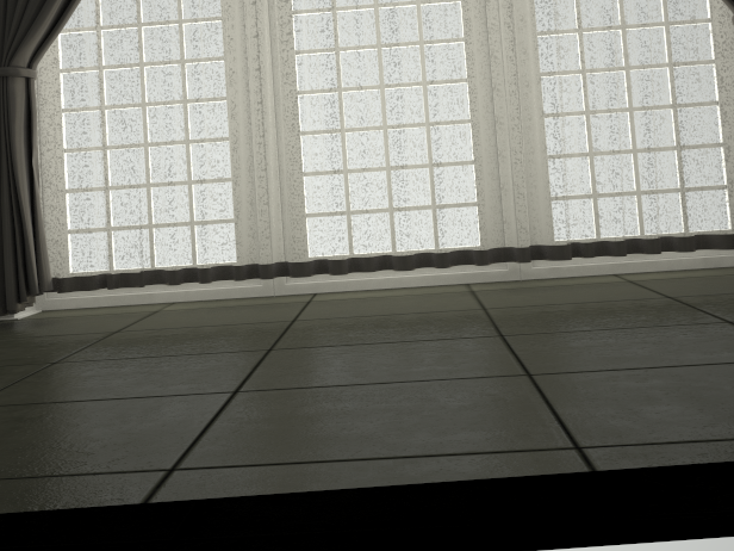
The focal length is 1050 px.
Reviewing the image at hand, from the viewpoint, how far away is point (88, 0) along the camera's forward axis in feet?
13.2

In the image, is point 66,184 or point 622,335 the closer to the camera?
point 622,335

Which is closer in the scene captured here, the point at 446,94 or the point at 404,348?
the point at 404,348

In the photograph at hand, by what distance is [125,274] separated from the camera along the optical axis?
406cm

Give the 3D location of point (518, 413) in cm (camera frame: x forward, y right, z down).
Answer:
(190, 26, 24)

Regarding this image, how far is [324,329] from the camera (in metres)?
3.20

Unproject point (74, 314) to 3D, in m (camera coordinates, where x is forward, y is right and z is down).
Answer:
(4.18, -1.15, 0.15)

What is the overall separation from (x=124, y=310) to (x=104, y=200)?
455 mm

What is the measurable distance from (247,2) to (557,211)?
55.9 inches

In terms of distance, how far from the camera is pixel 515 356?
2499mm

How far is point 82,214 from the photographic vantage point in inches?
159

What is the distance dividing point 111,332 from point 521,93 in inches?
68.9

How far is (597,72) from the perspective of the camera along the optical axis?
13.0ft

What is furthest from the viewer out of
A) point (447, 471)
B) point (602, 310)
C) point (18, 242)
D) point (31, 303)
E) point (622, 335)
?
point (31, 303)

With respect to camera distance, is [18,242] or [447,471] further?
[18,242]

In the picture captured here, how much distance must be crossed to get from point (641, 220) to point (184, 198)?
1.74 m

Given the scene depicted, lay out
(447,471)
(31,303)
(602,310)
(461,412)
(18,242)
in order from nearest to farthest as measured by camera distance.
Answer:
(447,471)
(461,412)
(602,310)
(18,242)
(31,303)

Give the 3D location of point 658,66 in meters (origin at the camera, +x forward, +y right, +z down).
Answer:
(3.98, 1.11, -0.79)

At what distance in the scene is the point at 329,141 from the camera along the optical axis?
12.9 feet

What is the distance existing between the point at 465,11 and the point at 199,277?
56.0 inches

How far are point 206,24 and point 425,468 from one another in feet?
9.26

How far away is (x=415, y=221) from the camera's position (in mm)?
4034

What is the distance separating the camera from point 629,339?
2.63m
